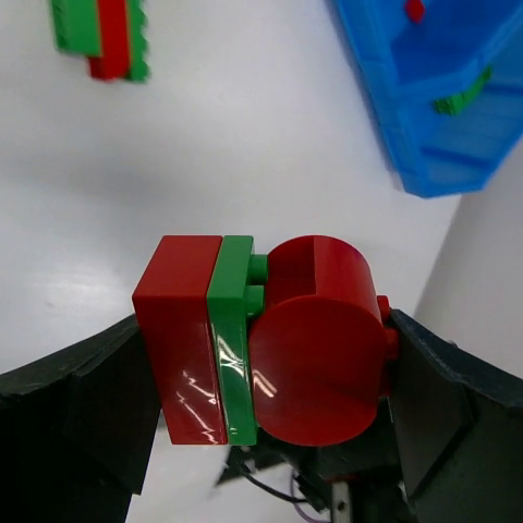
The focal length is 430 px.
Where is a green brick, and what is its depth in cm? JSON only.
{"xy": [236, 291], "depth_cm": 11.3}
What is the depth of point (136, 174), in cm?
34.8
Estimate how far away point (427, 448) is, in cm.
9.6
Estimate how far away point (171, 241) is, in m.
0.133
